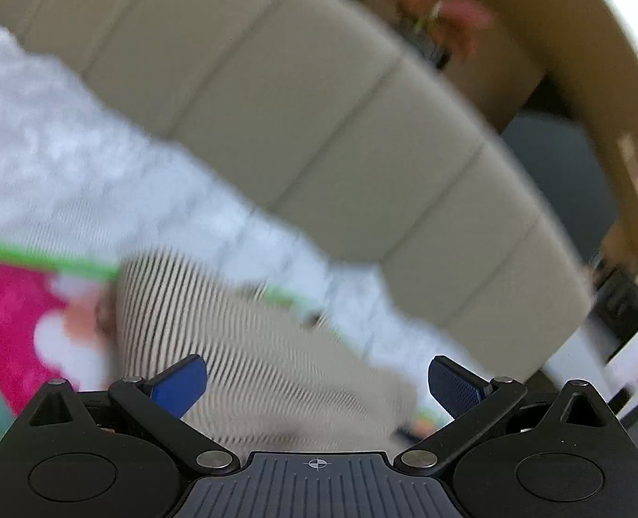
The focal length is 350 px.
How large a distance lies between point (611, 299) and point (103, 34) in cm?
213.1

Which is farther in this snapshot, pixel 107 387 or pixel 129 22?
pixel 129 22

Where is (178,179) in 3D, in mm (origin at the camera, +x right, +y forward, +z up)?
(-162, 372, 92)

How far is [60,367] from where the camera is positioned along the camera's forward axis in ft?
0.43

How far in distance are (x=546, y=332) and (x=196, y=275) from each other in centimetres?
72.1

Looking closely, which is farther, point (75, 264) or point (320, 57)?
point (320, 57)

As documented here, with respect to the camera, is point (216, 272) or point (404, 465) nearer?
point (404, 465)

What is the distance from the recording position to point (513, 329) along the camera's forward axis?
60.8 centimetres

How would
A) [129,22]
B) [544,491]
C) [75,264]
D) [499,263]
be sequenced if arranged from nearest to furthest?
1. [544,491]
2. [75,264]
3. [129,22]
4. [499,263]

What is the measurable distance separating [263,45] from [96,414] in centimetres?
45.2

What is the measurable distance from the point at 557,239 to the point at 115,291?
0.68 metres

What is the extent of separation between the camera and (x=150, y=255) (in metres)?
0.19

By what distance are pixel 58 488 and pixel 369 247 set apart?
0.49 meters

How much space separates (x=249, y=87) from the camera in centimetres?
41.2

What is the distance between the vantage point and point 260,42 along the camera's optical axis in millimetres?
389

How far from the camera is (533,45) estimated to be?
763 mm

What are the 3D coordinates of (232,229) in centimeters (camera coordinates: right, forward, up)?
(-9.7, 38.0, 3.3)

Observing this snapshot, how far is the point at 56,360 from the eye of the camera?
0.13m

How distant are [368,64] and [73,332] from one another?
44.6 centimetres

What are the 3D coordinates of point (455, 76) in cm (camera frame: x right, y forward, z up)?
(39.1, 85.4, 53.2)

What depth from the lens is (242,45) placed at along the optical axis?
388 mm

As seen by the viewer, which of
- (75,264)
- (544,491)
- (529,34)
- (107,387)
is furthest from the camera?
(529,34)

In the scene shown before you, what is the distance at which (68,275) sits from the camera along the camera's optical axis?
17.3cm
